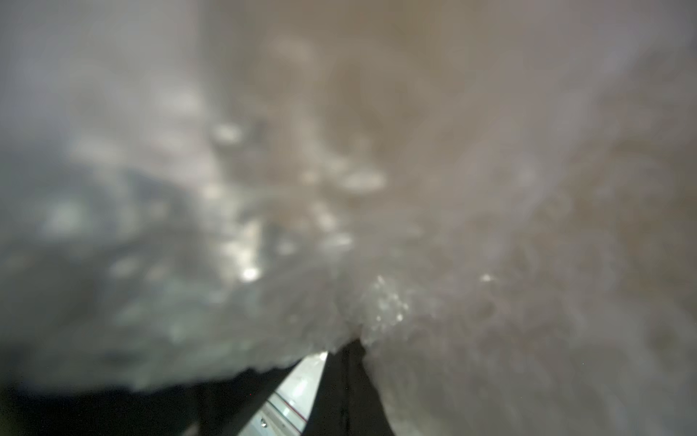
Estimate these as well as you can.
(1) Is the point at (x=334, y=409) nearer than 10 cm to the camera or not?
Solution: Yes
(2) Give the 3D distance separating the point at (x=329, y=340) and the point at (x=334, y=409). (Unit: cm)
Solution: Approx. 2.6 cm
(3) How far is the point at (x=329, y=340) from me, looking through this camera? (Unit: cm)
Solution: Approx. 8.9 cm
